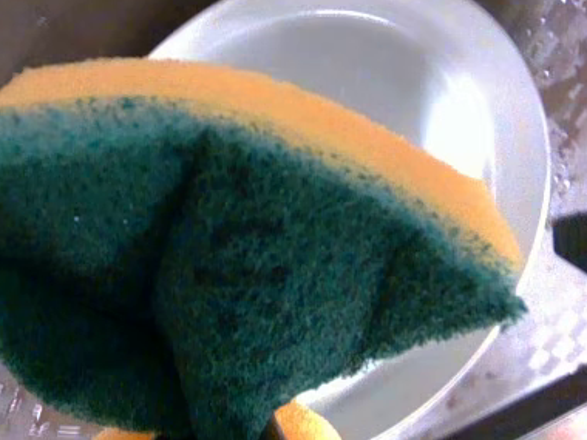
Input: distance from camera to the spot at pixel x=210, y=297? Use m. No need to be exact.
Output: 0.06 metres.
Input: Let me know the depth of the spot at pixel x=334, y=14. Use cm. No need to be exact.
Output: 17 centimetres.
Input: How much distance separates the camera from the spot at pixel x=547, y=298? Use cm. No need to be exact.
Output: 27 centimetres.
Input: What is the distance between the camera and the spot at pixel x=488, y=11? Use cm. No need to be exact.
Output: 20 centimetres.
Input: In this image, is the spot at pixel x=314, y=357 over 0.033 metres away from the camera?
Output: Yes.
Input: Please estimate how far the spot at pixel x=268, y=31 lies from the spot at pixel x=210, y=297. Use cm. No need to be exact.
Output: 12 centimetres.
